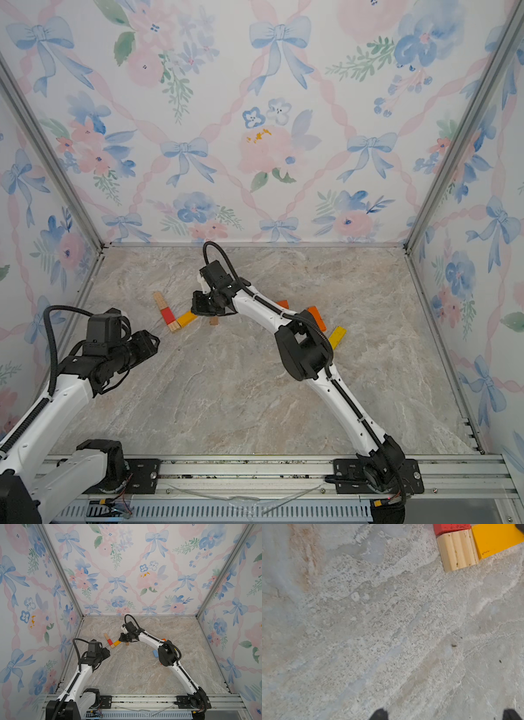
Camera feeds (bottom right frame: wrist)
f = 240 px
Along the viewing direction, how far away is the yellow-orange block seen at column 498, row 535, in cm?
19.7
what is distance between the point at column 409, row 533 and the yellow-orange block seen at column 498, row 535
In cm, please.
8.4
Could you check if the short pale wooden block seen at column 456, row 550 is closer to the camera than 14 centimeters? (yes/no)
No.
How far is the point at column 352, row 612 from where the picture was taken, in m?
0.184
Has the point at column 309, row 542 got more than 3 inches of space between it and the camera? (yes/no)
Yes.
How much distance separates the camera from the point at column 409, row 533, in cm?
19.1
